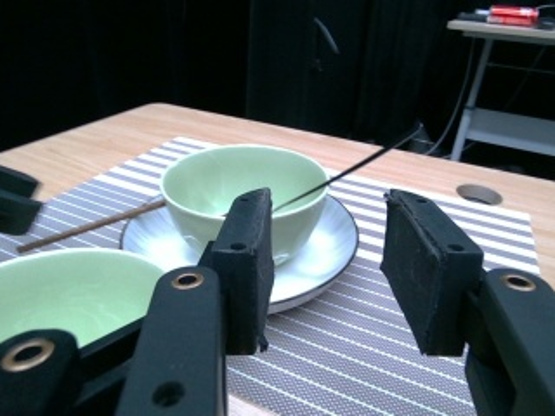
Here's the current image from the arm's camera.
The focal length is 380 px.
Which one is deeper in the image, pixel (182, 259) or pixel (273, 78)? pixel (273, 78)
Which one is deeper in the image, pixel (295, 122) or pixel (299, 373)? pixel (295, 122)
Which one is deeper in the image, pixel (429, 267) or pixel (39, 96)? pixel (39, 96)
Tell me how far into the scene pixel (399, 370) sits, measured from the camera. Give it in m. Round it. 0.22 m
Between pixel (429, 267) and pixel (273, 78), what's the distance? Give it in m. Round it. 1.58 m
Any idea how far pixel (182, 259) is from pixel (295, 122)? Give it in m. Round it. 1.37 m
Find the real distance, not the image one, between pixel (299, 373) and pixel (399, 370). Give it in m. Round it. 0.06 m
